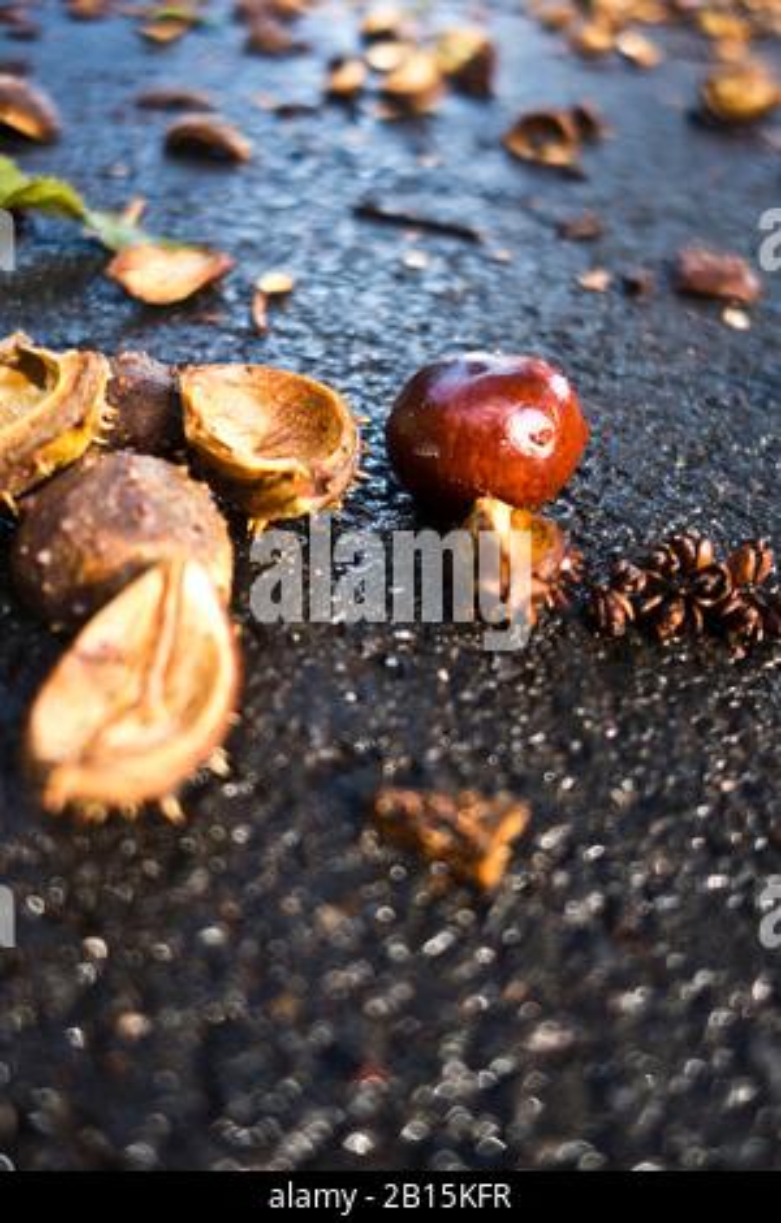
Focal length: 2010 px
Measured across, the horse chestnut seed @ (488, 433) comes to 3 cm.
Between the horse chestnut seed @ (488, 433) and the cracked chestnut husk @ (136, 698), the more distant from the lens is the horse chestnut seed.
